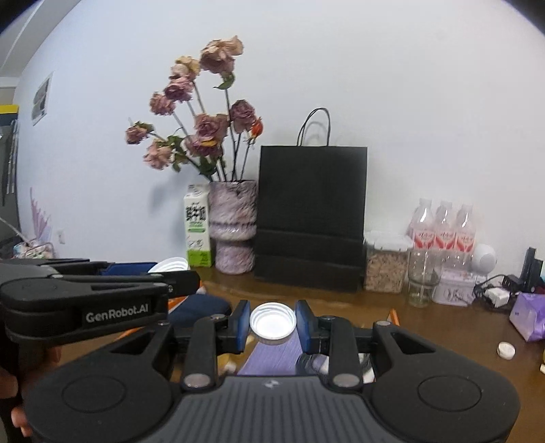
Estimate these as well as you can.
Between the spot at x=362, y=294 and the spot at x=201, y=97, the nearer to the camera turns out to be the spot at x=362, y=294.
Between the spot at x=277, y=355 and the spot at x=308, y=151, the nearer to the camera turns out to be the spot at x=277, y=355.
The camera's distance to the spot at x=268, y=267 comes out to 0.64 m.
The distance from the camera to the spot at x=416, y=58 is 0.46 m.
The depth of the spot at x=479, y=143 is 0.47 m.
